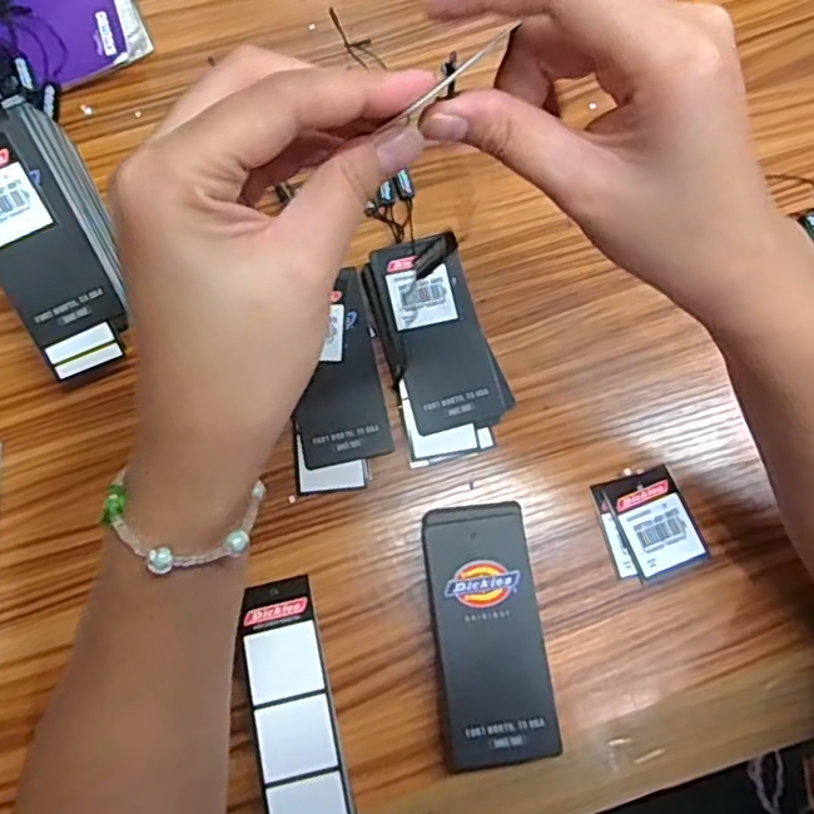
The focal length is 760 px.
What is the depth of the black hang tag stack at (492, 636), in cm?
37.3
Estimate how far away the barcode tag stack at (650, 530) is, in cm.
39.5
